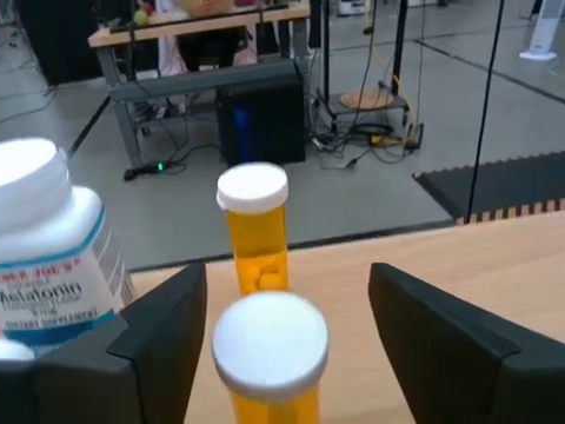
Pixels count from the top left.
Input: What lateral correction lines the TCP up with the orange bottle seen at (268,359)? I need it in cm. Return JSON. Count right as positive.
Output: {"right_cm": -0.6}
